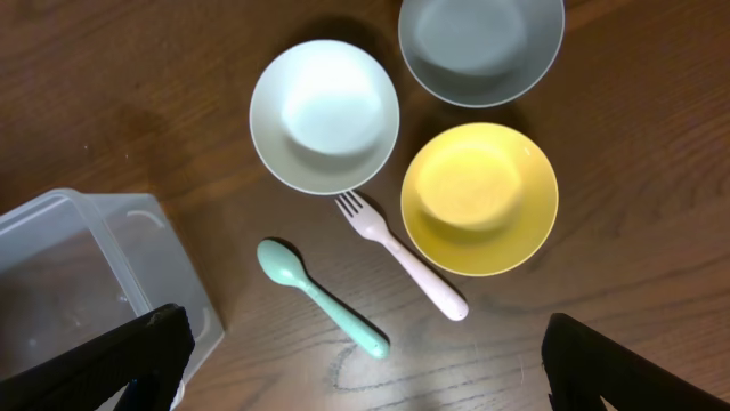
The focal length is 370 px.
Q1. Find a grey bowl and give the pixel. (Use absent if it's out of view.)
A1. column 481, row 46

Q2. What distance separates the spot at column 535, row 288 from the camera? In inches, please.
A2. 13.1

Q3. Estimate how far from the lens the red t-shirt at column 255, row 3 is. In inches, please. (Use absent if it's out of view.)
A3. absent

